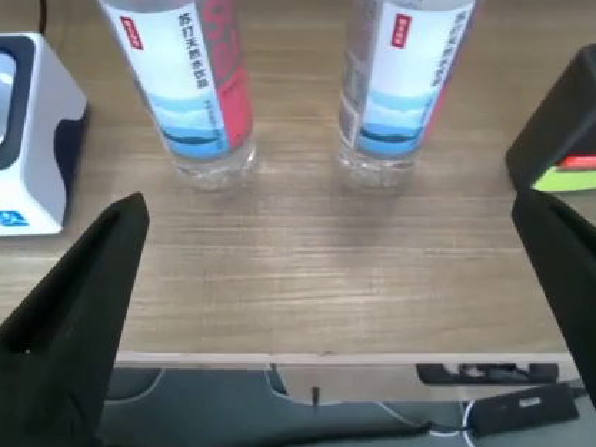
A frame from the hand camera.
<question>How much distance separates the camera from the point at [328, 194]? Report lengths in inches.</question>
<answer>Its depth is about 13 in.</answer>
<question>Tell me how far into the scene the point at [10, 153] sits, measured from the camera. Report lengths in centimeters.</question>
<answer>Close to 27 cm.</answer>
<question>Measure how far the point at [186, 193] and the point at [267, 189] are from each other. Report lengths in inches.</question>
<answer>About 2 in.</answer>
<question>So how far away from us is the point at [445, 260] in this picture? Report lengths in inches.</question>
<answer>It's roughly 12 in from the lens.</answer>
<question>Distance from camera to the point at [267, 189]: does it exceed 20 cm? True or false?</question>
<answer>True.</answer>
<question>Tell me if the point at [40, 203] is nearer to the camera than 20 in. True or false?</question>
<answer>True.</answer>
